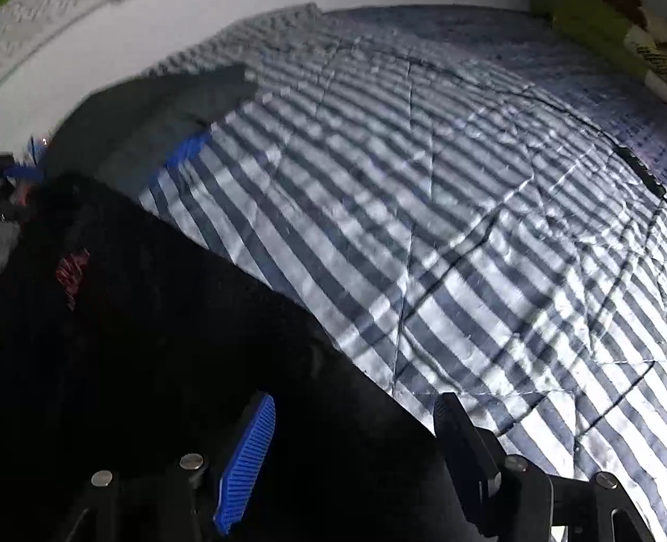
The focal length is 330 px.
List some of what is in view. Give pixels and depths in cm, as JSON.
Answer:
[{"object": "blue-and-white striped quilted bedspread", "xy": [483, 244], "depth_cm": 17.1}]

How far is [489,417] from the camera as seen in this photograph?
0.12m

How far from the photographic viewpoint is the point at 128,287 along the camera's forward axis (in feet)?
0.56

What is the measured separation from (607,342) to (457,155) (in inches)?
6.36

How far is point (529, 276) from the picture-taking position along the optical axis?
0.512ft

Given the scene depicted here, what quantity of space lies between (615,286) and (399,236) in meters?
0.14

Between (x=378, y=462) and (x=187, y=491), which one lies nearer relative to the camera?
(x=187, y=491)

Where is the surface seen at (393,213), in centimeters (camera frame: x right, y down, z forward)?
(3.5, -3.4, 18.8)

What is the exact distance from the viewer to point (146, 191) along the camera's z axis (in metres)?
0.24

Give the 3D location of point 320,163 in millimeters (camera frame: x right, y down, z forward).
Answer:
(-10, -76, 222)

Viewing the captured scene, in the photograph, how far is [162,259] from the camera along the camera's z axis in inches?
6.95

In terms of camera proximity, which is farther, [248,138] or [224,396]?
[248,138]

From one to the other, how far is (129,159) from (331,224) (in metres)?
0.18

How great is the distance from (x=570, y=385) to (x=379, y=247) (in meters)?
0.12

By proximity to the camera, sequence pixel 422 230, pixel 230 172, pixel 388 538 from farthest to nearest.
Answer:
pixel 230 172
pixel 422 230
pixel 388 538

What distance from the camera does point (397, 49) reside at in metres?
0.36

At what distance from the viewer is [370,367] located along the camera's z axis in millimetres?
142

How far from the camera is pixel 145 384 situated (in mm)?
139
